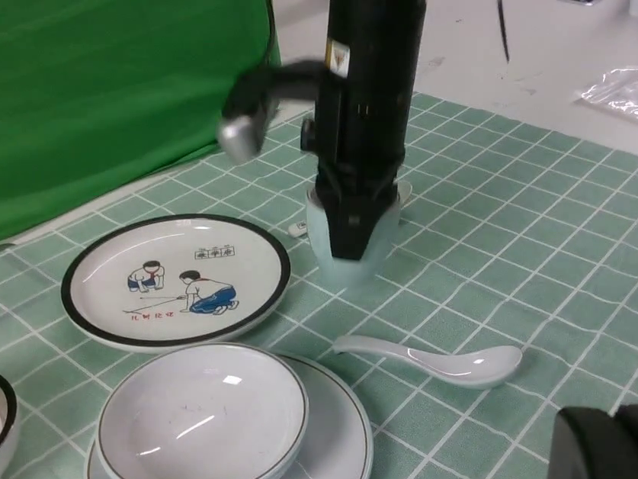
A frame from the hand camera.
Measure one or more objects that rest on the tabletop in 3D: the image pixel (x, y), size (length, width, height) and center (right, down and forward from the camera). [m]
white spoon: [486, 368], [0.137, 0.025, 0.024], [0.080, 0.096, 0.506] m

